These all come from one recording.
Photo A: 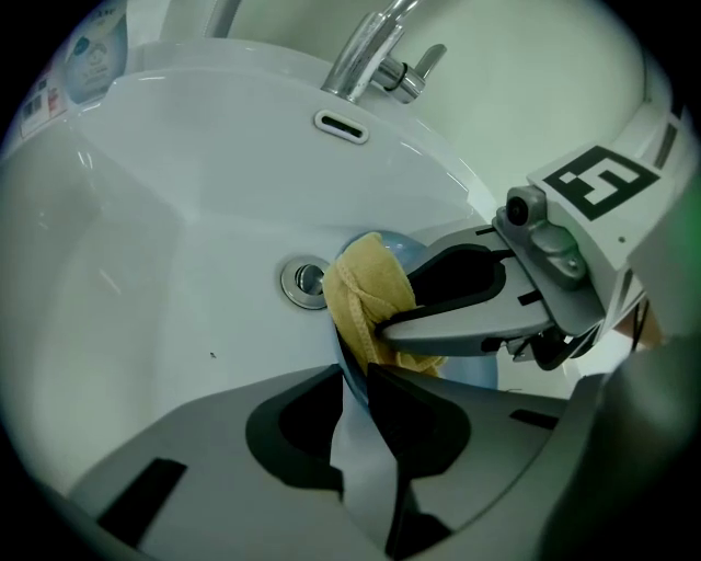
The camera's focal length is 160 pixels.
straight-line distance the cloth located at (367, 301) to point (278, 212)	5.3 in
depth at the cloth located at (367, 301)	3.9 in
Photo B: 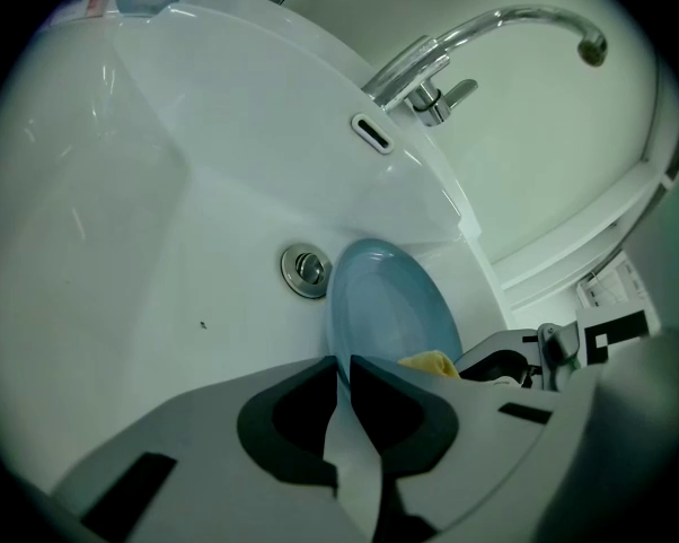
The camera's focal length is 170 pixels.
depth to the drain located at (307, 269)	6.6 in
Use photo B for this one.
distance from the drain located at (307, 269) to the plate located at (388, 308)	4.2 in
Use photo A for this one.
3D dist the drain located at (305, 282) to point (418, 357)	4.7 in
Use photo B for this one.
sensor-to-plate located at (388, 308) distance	7.7 in
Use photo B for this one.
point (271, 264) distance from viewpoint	5.7 in
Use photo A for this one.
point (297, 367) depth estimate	4.7 in
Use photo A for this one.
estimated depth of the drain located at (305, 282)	6.2 in
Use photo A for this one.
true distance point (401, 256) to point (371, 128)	6.2 in
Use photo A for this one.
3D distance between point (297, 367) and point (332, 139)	7.9 in
